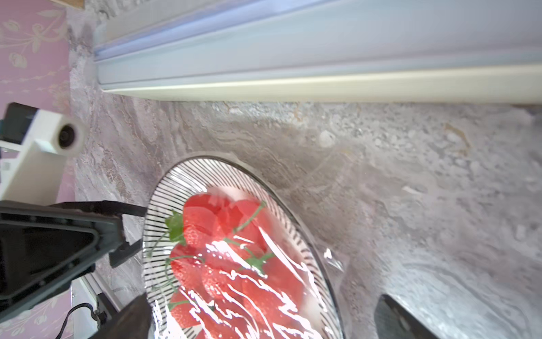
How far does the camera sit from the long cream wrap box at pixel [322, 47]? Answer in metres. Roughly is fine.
0.08 metres.
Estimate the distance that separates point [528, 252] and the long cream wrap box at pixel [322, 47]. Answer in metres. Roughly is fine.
0.12 metres.
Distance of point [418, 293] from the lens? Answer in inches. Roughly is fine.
5 inches.
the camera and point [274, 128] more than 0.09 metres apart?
Yes.
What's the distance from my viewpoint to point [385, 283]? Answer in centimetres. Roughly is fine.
13 centimetres.
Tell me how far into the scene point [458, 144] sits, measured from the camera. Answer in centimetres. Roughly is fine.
11 centimetres.
